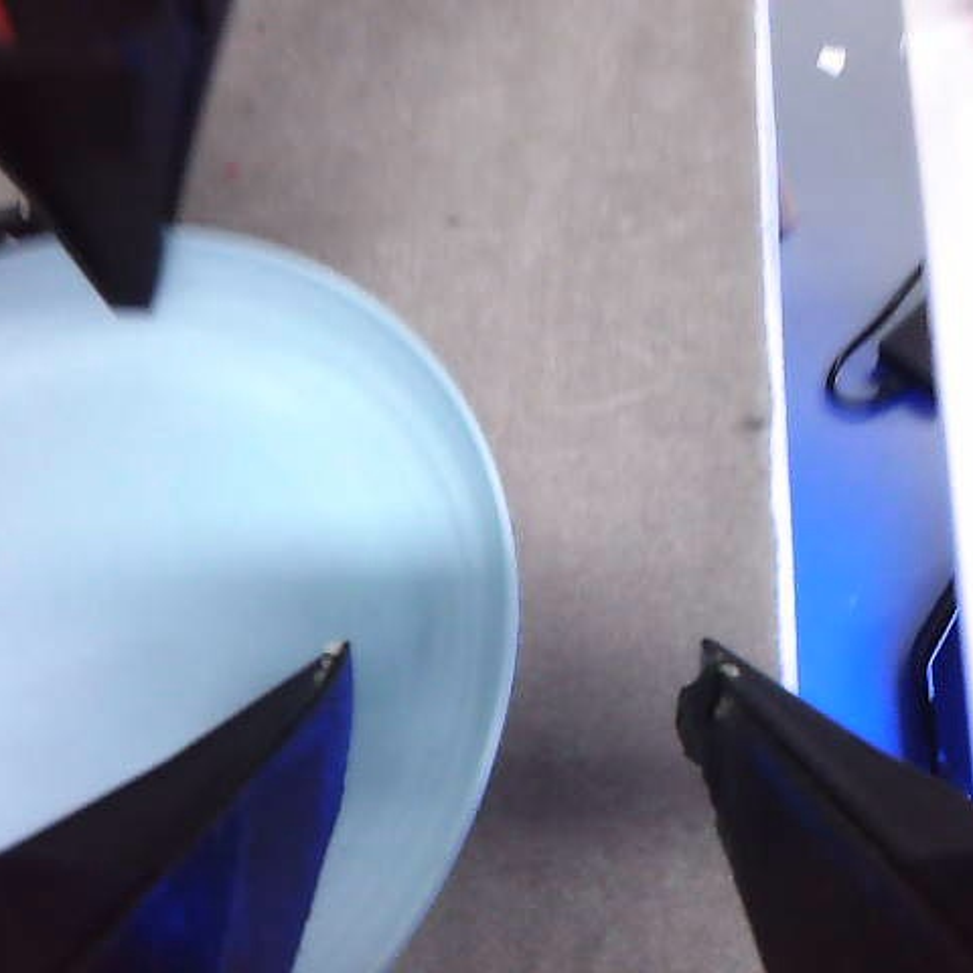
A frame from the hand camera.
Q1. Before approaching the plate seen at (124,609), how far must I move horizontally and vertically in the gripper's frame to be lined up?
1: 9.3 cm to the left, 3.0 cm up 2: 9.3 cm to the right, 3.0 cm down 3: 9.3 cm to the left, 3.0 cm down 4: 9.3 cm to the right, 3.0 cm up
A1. 3: 9.3 cm to the left, 3.0 cm down

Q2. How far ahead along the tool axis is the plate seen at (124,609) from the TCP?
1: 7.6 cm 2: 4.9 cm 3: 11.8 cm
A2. 1: 7.6 cm

